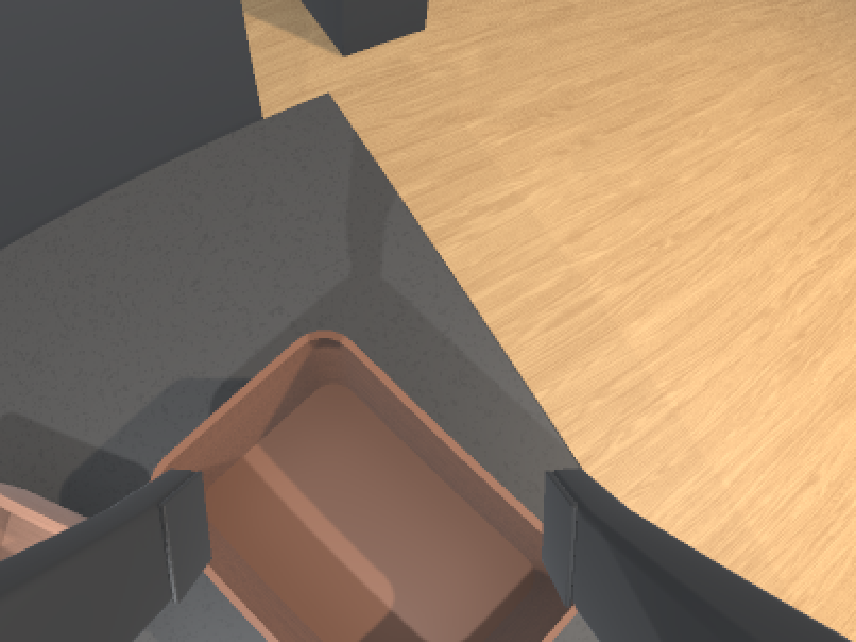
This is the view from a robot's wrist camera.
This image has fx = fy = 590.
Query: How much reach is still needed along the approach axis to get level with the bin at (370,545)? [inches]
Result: 6.9 inches
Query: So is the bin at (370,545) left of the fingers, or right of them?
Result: left
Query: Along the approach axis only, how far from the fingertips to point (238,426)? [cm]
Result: 15.0 centimeters
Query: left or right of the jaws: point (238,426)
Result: left
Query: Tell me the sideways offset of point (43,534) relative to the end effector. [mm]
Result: 215 millimeters to the left
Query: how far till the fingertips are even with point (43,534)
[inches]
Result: 6.3 inches
